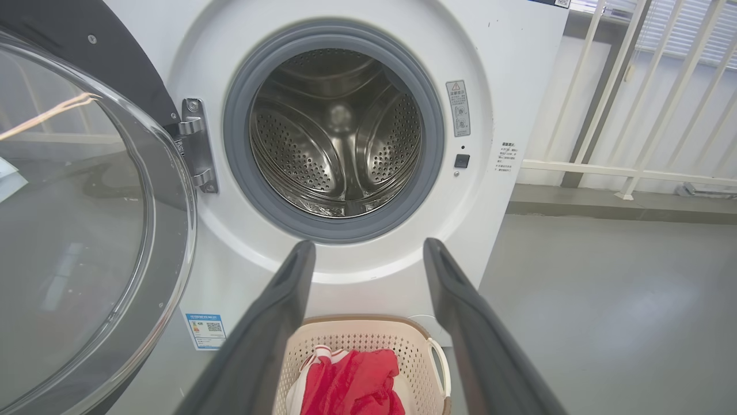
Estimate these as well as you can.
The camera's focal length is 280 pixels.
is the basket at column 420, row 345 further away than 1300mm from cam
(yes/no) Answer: No
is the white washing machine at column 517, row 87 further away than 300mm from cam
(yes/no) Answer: Yes
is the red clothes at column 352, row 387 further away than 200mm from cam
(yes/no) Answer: Yes
